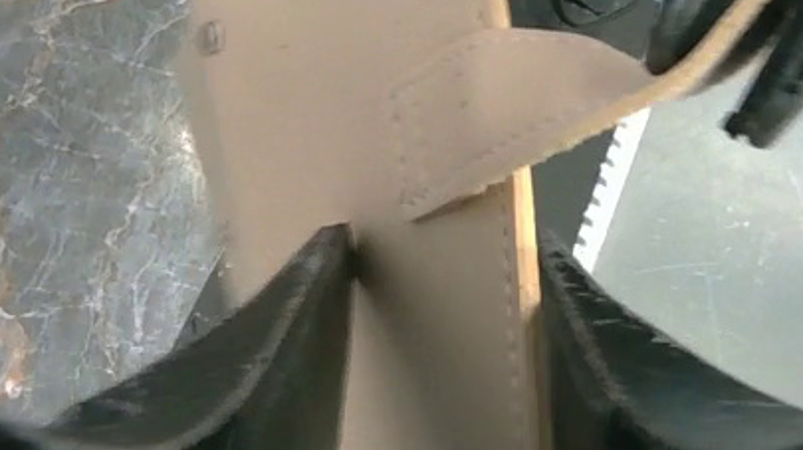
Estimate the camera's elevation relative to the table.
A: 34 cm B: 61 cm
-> A: 34 cm
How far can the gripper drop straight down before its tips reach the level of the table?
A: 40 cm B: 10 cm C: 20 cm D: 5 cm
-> C: 20 cm
